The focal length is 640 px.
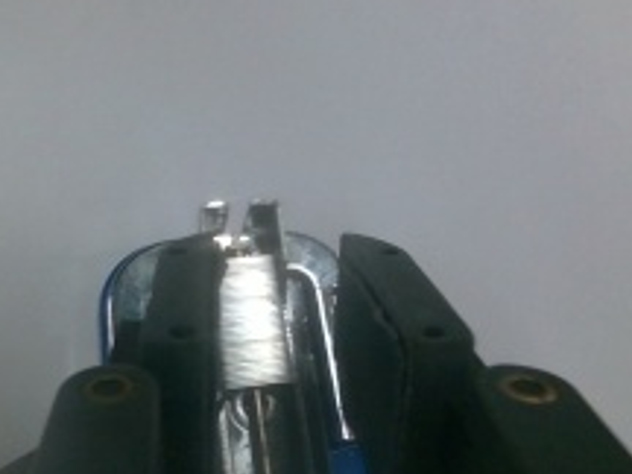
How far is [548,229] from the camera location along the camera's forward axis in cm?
17.5

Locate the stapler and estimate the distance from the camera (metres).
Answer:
(261, 381), 0.097 metres

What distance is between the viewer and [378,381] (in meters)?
0.08

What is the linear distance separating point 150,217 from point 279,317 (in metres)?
0.07

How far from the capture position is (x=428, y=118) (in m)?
0.18

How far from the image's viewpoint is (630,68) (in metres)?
0.20

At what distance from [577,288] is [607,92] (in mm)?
65

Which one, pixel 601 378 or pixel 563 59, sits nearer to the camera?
pixel 601 378

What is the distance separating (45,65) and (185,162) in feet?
0.16

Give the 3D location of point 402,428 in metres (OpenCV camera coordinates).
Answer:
(0.009, 0.021, 0.073)

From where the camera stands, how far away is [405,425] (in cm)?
7.3

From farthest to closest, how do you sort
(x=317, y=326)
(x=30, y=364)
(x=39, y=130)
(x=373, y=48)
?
1. (x=373, y=48)
2. (x=39, y=130)
3. (x=30, y=364)
4. (x=317, y=326)

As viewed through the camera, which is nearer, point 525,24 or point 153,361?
point 153,361

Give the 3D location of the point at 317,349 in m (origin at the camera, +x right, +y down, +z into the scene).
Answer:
(0.000, 0.018, 0.102)

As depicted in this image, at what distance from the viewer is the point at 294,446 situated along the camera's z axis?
0.10 meters

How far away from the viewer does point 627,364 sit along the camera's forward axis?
0.537 ft

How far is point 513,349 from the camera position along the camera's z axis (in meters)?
0.16

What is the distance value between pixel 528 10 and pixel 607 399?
0.12 meters
